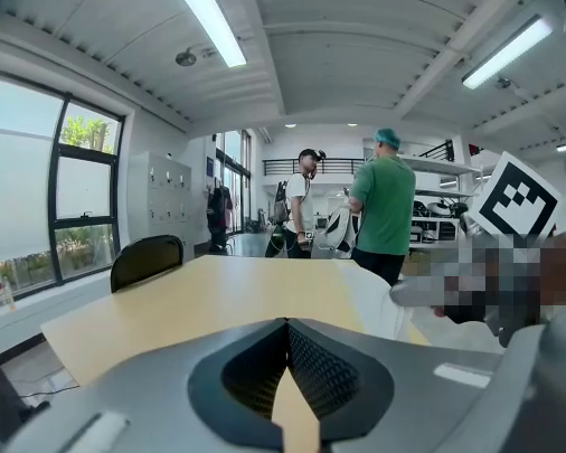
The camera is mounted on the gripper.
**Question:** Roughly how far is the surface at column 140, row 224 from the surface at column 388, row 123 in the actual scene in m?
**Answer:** The direct distance between the surface at column 140, row 224 and the surface at column 388, row 123 works out to 3.95 metres.

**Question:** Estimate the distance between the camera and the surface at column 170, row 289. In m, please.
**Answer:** Along the camera's viewing axis, the surface at column 170, row 289 is 0.56 metres out.

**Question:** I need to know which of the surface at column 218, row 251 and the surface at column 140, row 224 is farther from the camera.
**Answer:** Of the surface at column 218, row 251 and the surface at column 140, row 224, the camera is farther from the surface at column 218, row 251.

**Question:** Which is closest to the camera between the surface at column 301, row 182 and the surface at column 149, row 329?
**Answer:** Comparing how far the surface at column 301, row 182 and the surface at column 149, row 329 are from the camera, the nearer is the surface at column 149, row 329.

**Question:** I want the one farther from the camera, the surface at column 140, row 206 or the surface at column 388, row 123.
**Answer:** From the camera's viewpoint, the farther of the surface at column 140, row 206 and the surface at column 388, row 123 is the surface at column 388, row 123.

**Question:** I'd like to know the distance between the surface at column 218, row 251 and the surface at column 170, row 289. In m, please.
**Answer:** Going straight from the surface at column 218, row 251 to the surface at column 170, row 289 covers 3.03 metres.

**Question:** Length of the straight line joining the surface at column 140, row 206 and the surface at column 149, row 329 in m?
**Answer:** Straight-line distance, the surface at column 140, row 206 to the surface at column 149, row 329: 2.04 metres.

